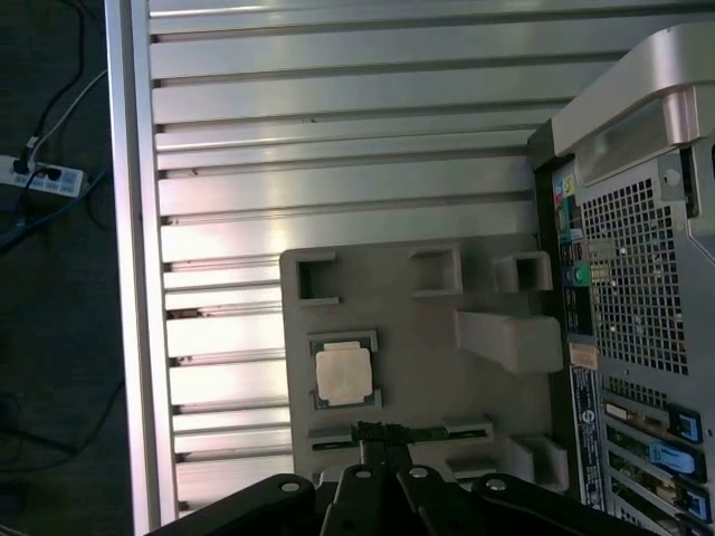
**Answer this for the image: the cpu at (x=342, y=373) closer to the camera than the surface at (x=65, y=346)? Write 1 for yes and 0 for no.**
1

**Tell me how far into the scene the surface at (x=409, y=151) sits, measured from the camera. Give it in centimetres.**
37.8 cm

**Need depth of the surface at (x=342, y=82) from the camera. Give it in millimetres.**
379 mm

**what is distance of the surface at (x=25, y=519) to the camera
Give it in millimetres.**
1136 mm

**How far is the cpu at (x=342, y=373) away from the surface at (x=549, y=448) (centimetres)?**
17.3 cm

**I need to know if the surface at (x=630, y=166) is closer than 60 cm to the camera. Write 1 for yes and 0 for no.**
1

